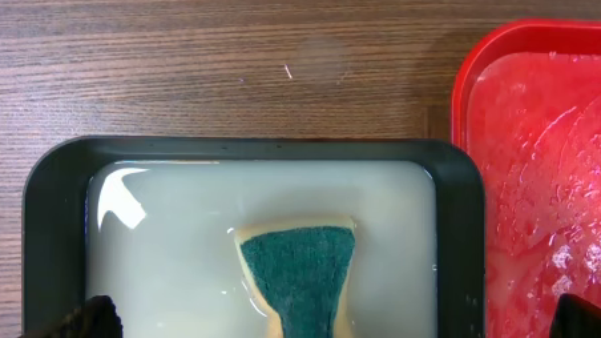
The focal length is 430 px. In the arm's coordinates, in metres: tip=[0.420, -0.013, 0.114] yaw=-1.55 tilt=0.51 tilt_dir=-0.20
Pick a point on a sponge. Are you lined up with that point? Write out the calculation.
Sponge: at (297, 252)
Going straight down, the gripper lands at: (307, 253)
Gap right in the image ≈ -0.005 m
Gap up in the image ≈ 0.001 m
Image right, in the arm's axes = (cos(yaw), sin(yaw)) = (cos(-1.55), sin(-1.55)) = (0.021, -1.000)
Image up, in the arm's axes = (-sin(yaw), cos(yaw)) = (1.000, 0.021)
Move = gap right · image right + gap up · image up = -0.005 · (0.021, -1.000) + 0.001 · (1.000, 0.021) = (0.001, 0.005) m
New position = tip + move = (0.420, -0.013) + (0.001, 0.005) = (0.421, -0.008) m
Length of the move = √(0.001² + 0.005²) = 0.005 m
Lined up (within 0.02 m)? 0.005 < 0.02, so yes
